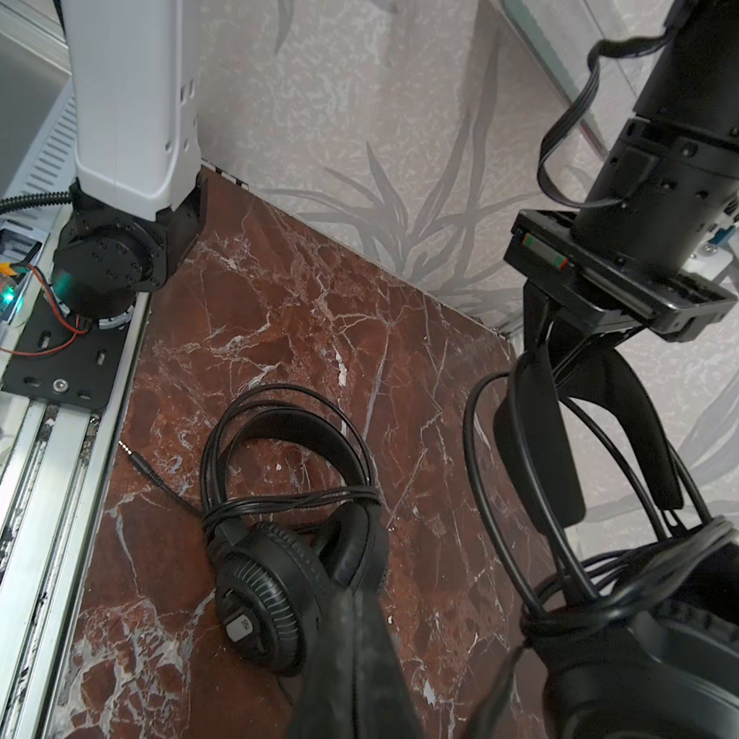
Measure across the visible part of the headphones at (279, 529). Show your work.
Physical size ≈ 14.3 cm
Edges: (207, 541), (379, 513)
Size in pixels = √((379 − 207)² + (541 − 513)²) = 174 px
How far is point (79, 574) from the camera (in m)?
0.29
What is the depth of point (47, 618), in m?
0.28
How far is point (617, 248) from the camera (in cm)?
20.9
